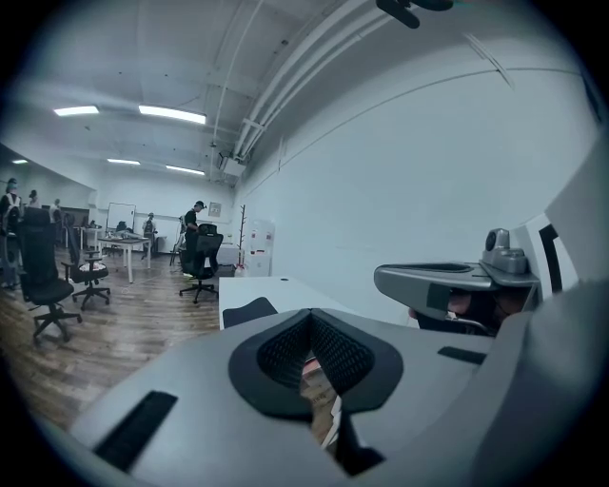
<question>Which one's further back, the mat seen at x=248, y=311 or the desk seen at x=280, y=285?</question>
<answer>The desk.</answer>
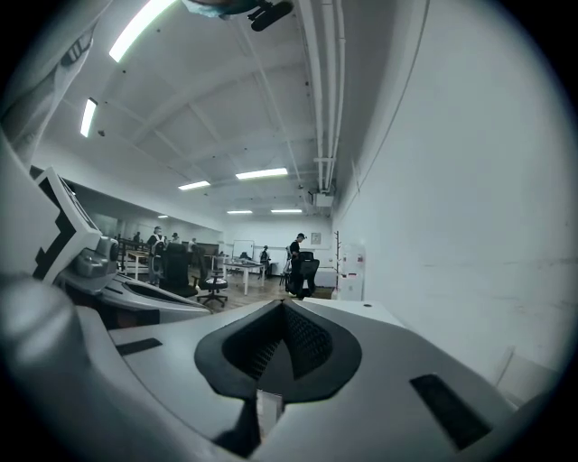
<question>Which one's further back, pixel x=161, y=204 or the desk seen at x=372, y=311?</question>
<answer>Pixel x=161, y=204.</answer>
